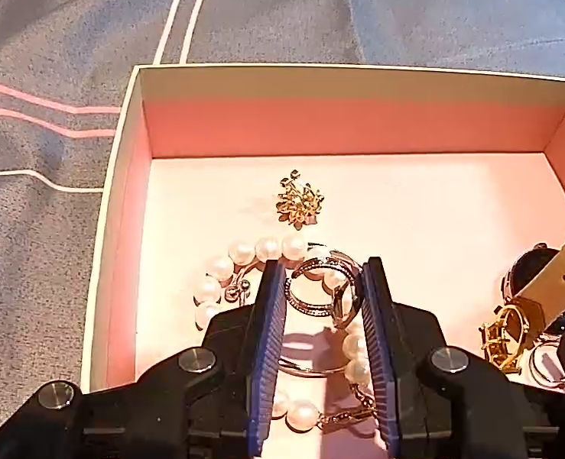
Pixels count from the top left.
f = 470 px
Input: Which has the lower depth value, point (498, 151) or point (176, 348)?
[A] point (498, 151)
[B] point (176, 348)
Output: [B]
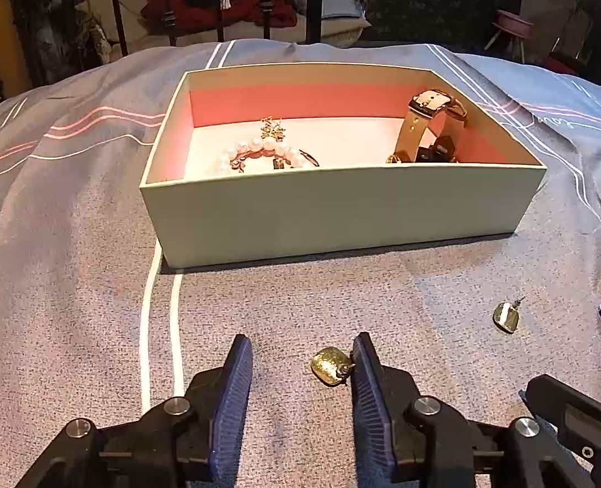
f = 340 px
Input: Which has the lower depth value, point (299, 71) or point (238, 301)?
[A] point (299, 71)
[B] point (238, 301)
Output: [B]
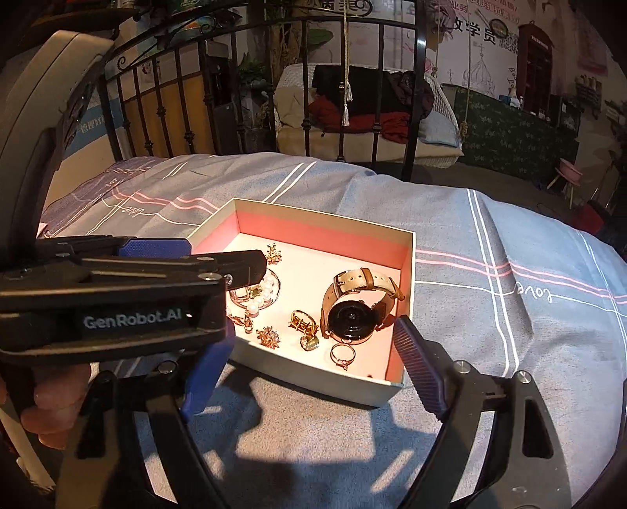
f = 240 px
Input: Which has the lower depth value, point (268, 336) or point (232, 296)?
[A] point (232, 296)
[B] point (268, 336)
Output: [B]
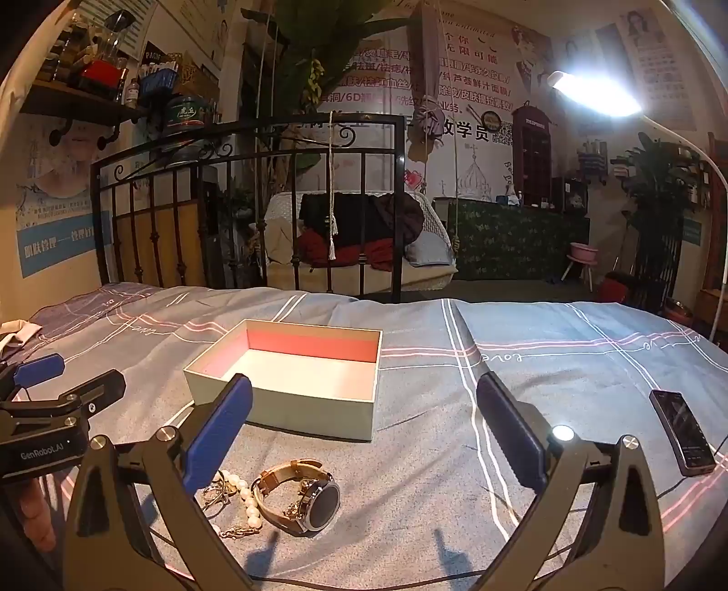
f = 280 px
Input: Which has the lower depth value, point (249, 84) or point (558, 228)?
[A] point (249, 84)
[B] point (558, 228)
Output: [A]
